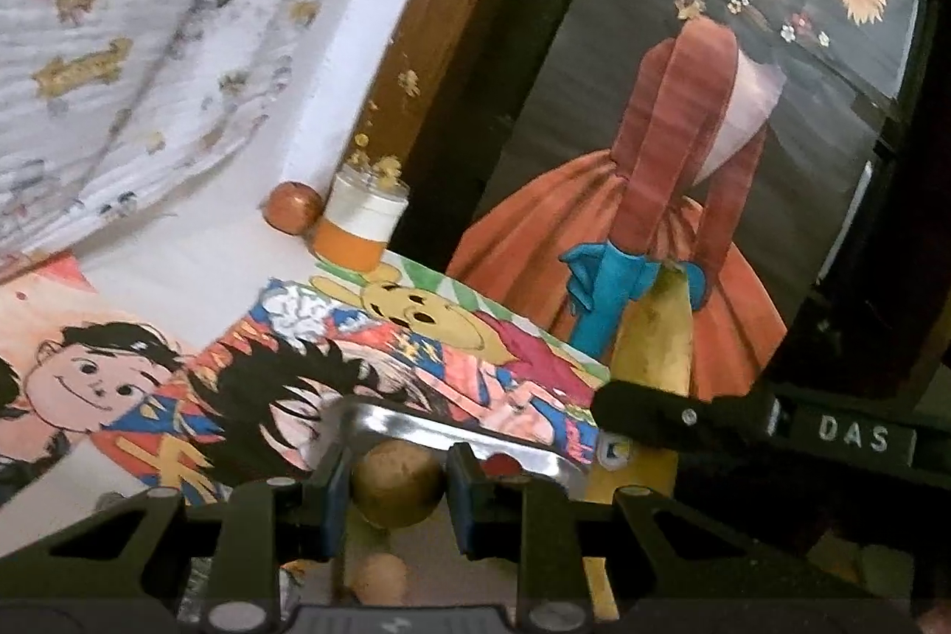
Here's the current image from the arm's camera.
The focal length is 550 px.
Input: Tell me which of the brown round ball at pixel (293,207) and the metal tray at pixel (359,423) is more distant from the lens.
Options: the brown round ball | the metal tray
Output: the brown round ball
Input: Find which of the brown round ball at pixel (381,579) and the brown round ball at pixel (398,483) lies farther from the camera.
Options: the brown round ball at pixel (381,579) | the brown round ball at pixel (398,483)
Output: the brown round ball at pixel (381,579)
